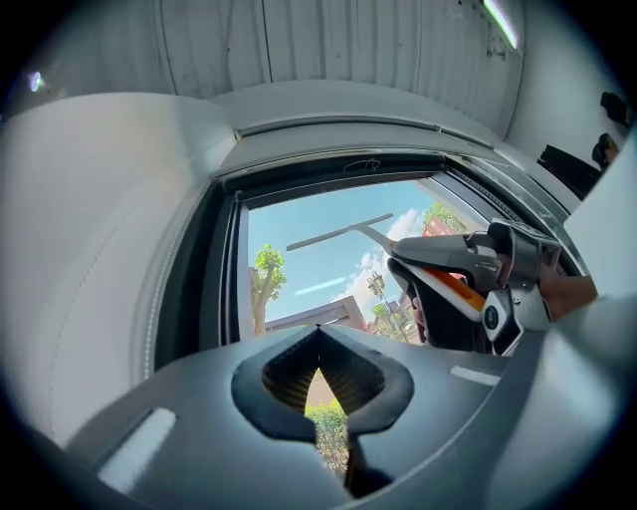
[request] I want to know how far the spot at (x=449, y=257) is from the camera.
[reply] 10.6 centimeters
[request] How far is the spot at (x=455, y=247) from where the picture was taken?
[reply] 10.4 centimeters
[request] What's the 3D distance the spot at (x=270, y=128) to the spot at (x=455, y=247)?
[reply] 106.6 centimeters
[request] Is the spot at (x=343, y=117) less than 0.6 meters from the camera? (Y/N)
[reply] N
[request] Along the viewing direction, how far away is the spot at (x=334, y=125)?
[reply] 76.1 centimeters
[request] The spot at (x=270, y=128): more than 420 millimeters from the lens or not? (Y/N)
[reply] Y
